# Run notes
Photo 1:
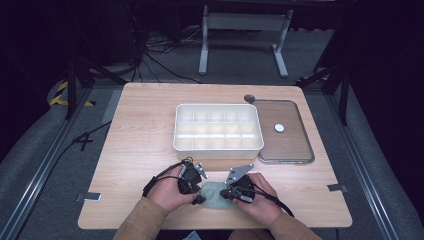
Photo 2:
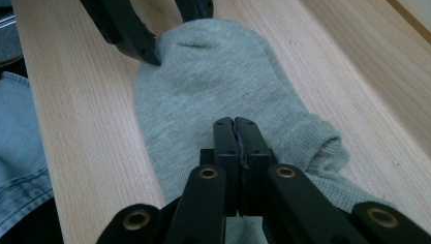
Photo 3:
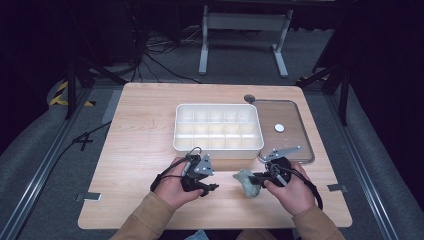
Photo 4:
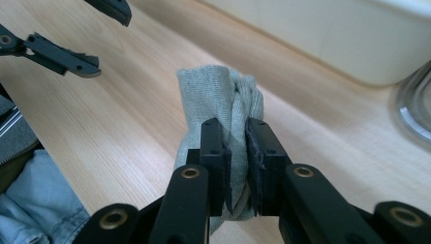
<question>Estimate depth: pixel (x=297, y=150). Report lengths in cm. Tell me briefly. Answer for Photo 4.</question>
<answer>Roughly 16.6 cm from the viewpoint.</answer>
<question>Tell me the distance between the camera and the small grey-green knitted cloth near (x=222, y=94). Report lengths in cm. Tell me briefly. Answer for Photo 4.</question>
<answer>9.9 cm from the camera.</answer>
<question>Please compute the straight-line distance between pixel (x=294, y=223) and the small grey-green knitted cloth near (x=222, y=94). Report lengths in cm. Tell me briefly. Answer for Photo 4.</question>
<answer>~5.7 cm</answer>
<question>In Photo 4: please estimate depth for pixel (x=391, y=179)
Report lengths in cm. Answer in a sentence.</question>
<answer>That's 14.6 cm.</answer>
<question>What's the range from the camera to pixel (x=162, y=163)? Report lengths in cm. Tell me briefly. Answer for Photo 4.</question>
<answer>18.8 cm.</answer>
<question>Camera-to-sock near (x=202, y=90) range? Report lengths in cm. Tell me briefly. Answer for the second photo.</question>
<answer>Roughly 10.2 cm.</answer>
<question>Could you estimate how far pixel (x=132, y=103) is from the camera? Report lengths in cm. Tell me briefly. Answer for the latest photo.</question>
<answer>21.5 cm or so.</answer>
